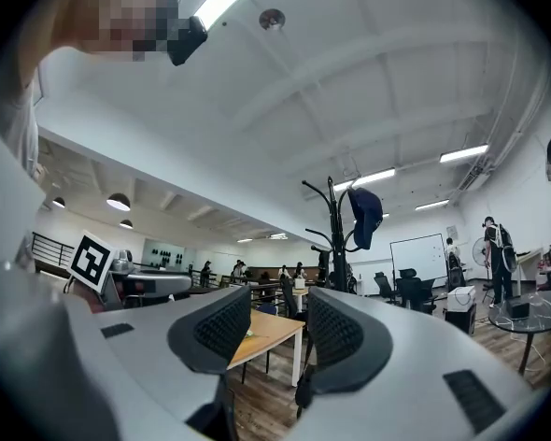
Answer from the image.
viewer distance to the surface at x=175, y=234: 5192 mm
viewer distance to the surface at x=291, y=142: 2732 mm
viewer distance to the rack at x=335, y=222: 621 mm
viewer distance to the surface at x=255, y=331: 989 mm
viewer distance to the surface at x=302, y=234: 3819 mm
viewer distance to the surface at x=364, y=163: 2931 mm
